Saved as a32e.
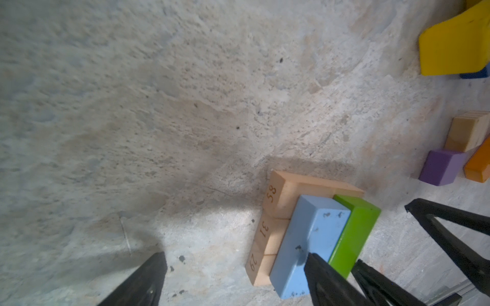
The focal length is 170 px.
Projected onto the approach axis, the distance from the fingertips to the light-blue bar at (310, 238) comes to 0.6 cm.
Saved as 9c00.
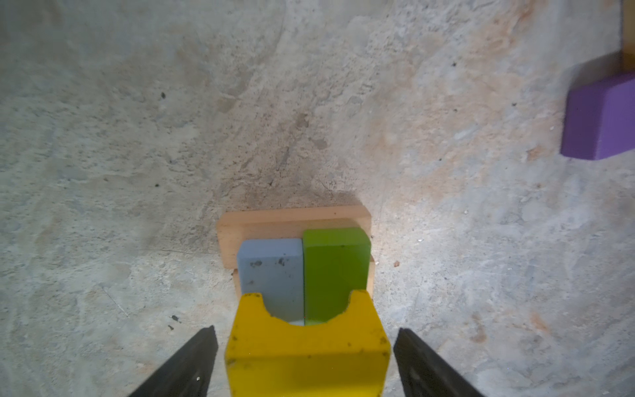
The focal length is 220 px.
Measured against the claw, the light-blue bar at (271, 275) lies left.
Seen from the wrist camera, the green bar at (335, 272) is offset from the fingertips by 1.4 cm to the right.
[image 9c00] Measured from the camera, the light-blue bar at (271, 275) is 9.8 cm away.
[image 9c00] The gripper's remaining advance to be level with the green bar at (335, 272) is 1.6 cm.
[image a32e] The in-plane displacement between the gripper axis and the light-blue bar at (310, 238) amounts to 4.3 cm to the right and 0.9 cm up.
